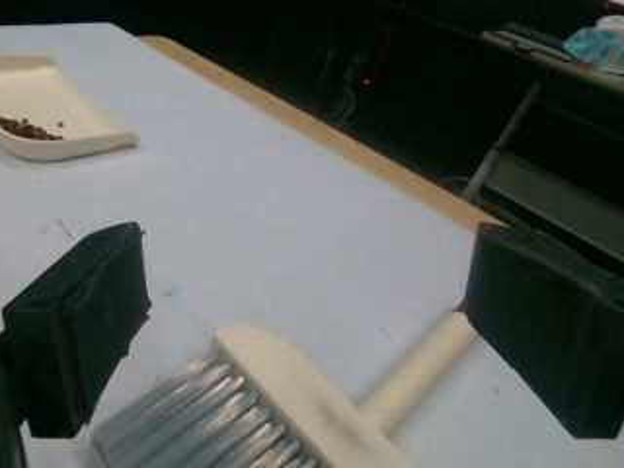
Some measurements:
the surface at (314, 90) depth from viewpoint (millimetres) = 1629
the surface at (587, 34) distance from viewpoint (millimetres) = 1144
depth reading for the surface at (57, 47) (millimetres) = 485
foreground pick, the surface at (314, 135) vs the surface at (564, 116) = surface at (314, 135)
